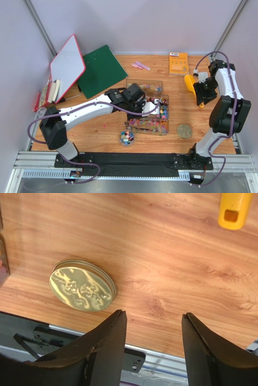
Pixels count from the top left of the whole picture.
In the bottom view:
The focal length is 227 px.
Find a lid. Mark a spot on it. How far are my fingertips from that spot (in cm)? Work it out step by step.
Where the fingertips would meet: at (153, 316), depth ≈ 14.9 cm
Lid: at (83, 284), depth ≈ 28.3 cm
Forward = object depth − fingertip depth = 28.3 − 14.9 = 13.4 cm
Right of the fingertips ≈ -8.9 cm
Down from the fingertips ≈ -2.5 cm
Distance = √(forward² + right² + down²) = √(13.4² + (-8.9)² + (-2.5)²) = 16.3 cm
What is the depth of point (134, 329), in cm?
36.1
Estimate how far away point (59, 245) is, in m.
0.257
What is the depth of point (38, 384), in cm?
4.5
